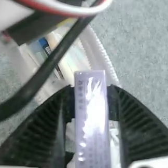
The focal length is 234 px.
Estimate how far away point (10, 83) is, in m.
0.272
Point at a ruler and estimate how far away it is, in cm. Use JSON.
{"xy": [91, 137], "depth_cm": 12.2}
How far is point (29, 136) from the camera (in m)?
0.095
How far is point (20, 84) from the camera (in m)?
0.278
